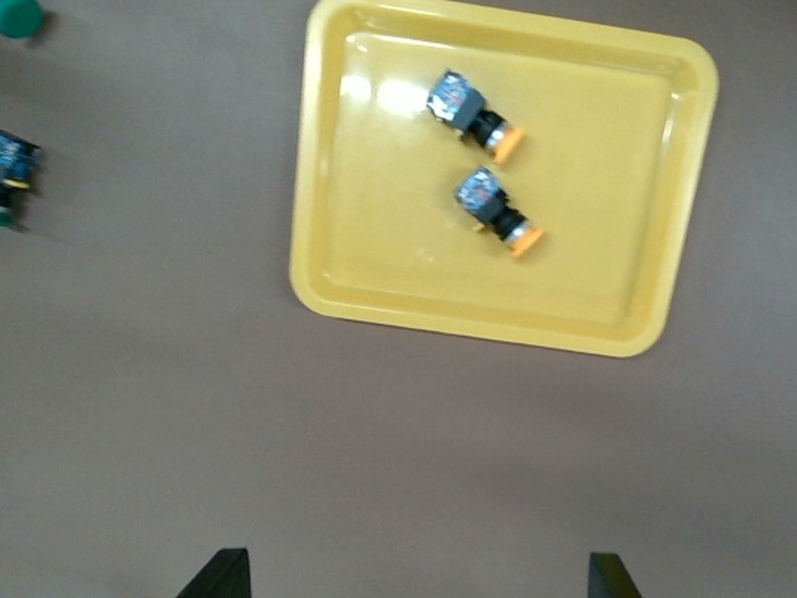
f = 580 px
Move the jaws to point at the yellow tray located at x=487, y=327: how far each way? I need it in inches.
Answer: 1.4 inches right and 1.7 inches up.
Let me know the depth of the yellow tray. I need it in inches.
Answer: ~20.3 inches.
